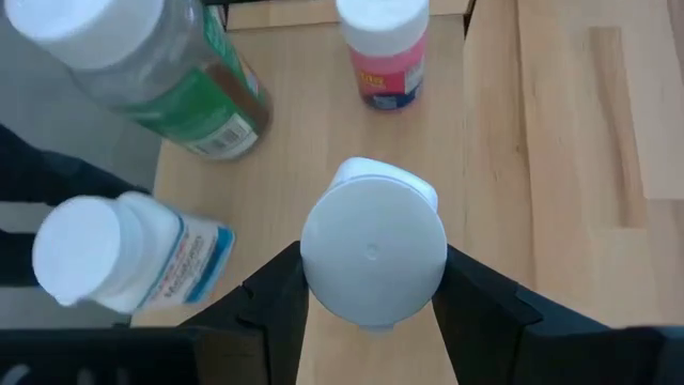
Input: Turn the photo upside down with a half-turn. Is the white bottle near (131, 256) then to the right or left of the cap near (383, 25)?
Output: Right
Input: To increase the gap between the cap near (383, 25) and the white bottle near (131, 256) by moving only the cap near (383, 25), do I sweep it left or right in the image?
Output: Right
